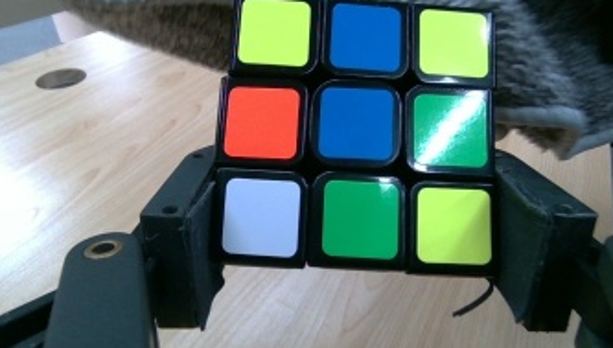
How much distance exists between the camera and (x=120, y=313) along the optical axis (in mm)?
56

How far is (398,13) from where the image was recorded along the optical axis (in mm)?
86

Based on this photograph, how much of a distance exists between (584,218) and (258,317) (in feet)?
0.594

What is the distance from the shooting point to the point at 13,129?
347 mm

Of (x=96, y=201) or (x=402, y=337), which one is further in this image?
(x=96, y=201)

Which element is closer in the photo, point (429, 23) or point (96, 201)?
point (429, 23)

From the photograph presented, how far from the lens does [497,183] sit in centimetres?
8.6

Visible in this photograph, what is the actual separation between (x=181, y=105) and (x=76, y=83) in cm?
12.7

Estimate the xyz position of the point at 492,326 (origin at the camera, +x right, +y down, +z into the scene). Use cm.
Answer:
(10.1, 8.3, 21.8)

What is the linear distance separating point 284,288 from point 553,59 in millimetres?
174

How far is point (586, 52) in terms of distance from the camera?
0.125 m

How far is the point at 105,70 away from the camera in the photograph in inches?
17.40

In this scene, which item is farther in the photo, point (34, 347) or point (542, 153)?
point (542, 153)

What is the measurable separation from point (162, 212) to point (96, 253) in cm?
1.4

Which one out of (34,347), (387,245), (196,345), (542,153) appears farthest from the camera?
(542,153)

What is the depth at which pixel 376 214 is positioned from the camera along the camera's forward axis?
8.4 centimetres

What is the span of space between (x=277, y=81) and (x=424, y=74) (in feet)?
0.104

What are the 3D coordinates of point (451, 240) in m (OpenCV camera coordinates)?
(0.030, 0.014, 0.084)

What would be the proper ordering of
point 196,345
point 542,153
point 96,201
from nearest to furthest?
point 196,345 → point 96,201 → point 542,153

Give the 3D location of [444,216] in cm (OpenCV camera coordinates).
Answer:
(2.9, 0.9, 8.4)

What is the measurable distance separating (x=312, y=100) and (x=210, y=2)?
4.4 centimetres

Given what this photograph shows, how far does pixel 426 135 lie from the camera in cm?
8.5

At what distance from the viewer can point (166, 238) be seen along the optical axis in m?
0.072
